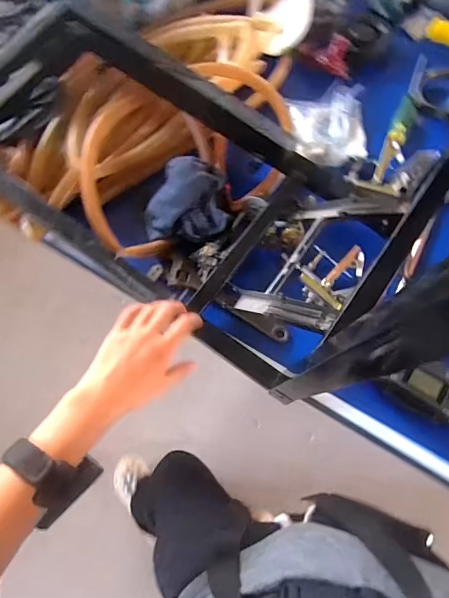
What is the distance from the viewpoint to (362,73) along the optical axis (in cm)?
88.9

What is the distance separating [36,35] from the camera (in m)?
0.724

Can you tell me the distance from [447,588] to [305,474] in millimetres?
997

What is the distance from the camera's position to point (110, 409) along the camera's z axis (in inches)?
14.68

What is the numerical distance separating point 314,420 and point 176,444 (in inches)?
17.74

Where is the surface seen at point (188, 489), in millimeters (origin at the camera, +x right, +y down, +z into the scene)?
(-69, 363, 792)

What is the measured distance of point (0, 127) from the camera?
0.747m

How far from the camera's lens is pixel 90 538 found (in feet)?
3.806

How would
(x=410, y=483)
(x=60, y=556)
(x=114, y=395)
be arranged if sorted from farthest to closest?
(x=410, y=483), (x=60, y=556), (x=114, y=395)

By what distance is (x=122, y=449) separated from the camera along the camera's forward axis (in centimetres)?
121.0

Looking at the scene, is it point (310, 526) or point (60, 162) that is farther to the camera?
point (60, 162)

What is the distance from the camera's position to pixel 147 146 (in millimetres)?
772

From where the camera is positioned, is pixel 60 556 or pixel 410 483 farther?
pixel 410 483

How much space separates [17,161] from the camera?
0.704m

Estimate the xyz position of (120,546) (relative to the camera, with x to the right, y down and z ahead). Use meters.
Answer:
(-0.299, 0.714, 1.195)

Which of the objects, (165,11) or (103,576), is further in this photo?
(103,576)

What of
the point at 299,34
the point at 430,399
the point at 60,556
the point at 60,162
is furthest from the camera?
the point at 60,556

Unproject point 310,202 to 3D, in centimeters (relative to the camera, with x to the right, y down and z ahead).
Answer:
(13.9, -15.6, 68.9)

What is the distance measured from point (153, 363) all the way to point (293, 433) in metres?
1.033

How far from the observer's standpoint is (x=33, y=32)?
2.356 feet

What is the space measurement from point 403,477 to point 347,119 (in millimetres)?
1033

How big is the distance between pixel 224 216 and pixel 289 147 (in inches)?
5.83

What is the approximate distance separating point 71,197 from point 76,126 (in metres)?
0.122
